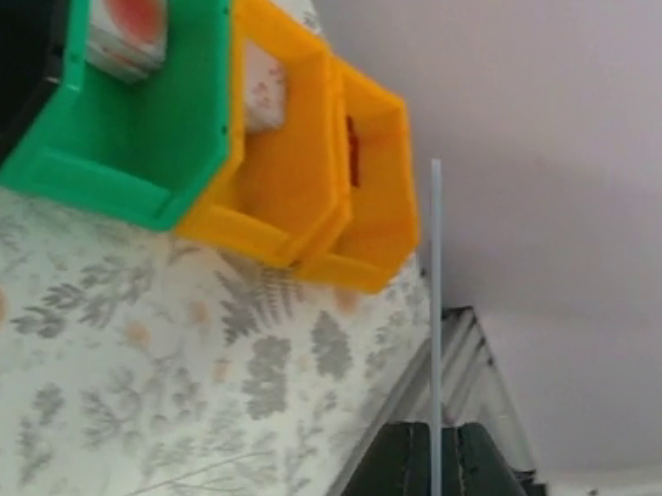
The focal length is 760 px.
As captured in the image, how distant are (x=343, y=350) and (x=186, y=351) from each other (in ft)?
0.63

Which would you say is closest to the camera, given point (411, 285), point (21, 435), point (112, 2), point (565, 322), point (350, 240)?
point (21, 435)

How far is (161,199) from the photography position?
48.4cm

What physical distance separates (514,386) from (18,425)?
66.7 cm

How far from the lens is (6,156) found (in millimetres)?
400

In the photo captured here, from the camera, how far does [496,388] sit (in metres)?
0.94

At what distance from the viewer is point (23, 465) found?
0.42 m

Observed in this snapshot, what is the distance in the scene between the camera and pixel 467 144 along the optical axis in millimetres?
838

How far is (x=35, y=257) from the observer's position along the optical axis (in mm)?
452

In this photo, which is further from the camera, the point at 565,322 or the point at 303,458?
the point at 565,322

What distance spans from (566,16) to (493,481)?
742 millimetres

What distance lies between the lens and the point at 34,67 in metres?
0.39

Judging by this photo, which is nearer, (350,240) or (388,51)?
(350,240)

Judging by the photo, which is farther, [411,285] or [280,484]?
[411,285]

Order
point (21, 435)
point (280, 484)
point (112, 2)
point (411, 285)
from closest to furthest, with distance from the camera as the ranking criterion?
point (21, 435) < point (112, 2) < point (280, 484) < point (411, 285)

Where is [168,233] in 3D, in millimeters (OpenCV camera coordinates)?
(-110, -11, 540)

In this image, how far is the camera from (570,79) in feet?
2.49

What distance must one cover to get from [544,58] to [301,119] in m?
0.31

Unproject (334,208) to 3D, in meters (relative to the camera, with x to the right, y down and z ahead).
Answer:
(0.004, -0.030, 0.579)

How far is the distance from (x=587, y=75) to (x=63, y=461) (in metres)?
0.59

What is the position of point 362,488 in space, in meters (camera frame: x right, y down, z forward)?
(0.003, 0.023, 0.074)

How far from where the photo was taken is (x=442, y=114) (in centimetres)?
83.5

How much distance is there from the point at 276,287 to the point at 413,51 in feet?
1.11
